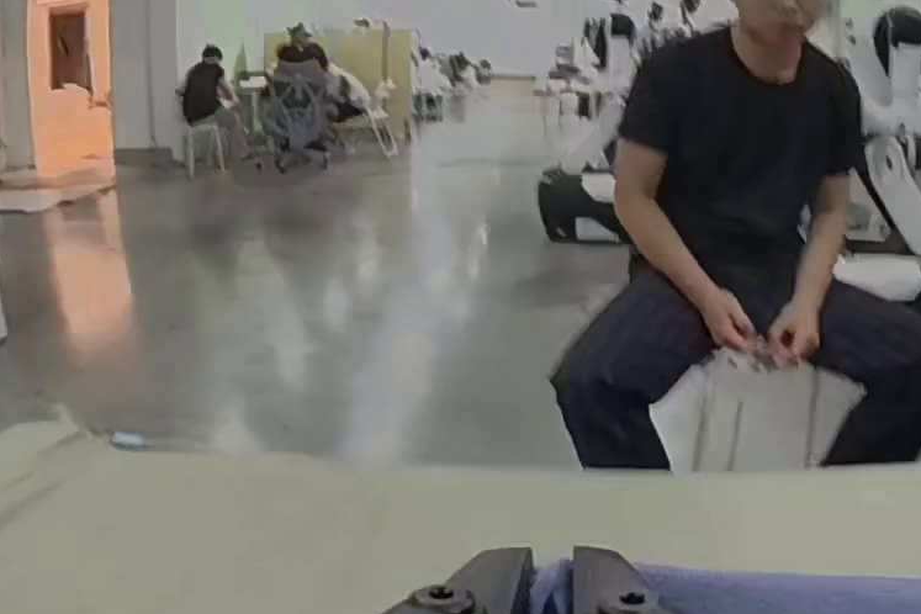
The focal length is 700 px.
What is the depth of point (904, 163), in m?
2.268
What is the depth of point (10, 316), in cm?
255.1
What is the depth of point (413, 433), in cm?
194.7
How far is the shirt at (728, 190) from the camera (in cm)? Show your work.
True size ≈ 37.9 cm
Opposite edges: (712, 272), (753, 74)
Apparent size = sqrt((753 - 712)^2 + (272 - 74)^2) = 202 px
Depth = focal length * true size / apparent size = 700 * 37.9 / 202 = 131.3 cm
